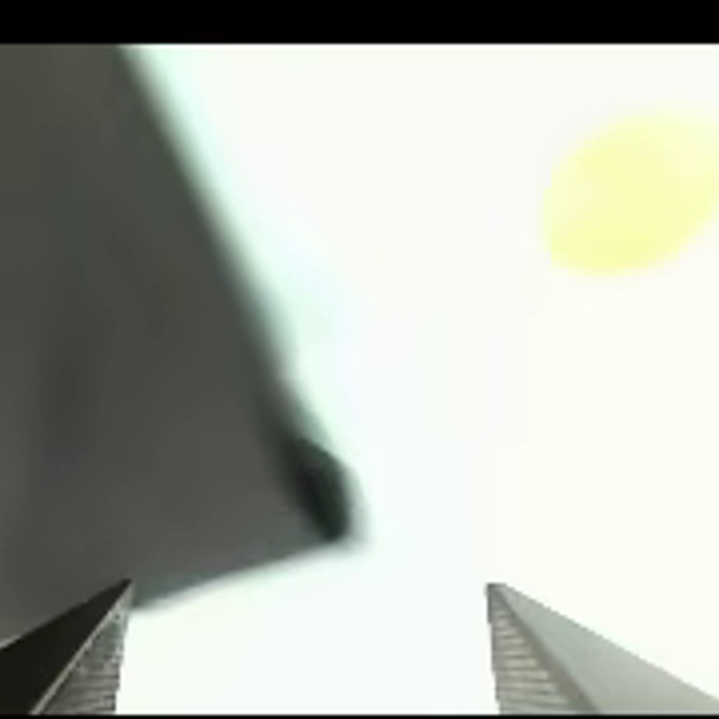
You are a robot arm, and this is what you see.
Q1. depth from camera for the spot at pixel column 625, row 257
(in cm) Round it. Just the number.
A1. 18

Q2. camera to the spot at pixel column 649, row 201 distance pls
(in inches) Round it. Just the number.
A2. 7

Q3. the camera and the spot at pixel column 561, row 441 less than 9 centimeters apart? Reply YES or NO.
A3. NO.

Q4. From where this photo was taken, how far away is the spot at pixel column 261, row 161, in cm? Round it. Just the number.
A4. 21

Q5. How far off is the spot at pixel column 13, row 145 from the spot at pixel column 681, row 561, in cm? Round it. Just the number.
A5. 19

